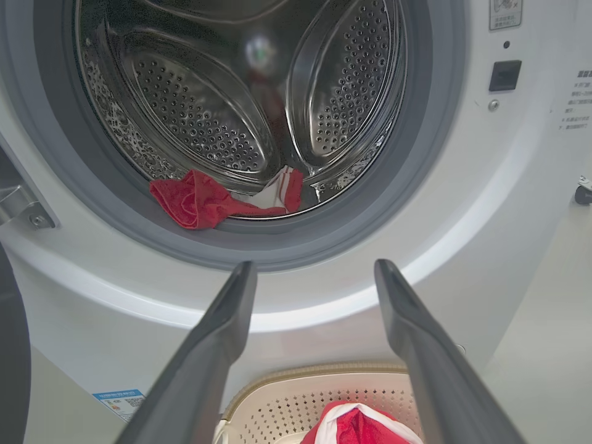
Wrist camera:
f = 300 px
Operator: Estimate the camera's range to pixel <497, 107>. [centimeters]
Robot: 24.1 cm
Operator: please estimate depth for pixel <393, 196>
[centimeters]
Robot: 29.1 cm
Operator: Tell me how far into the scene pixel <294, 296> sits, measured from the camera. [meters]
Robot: 0.352 m
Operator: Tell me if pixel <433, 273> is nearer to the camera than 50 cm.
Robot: yes
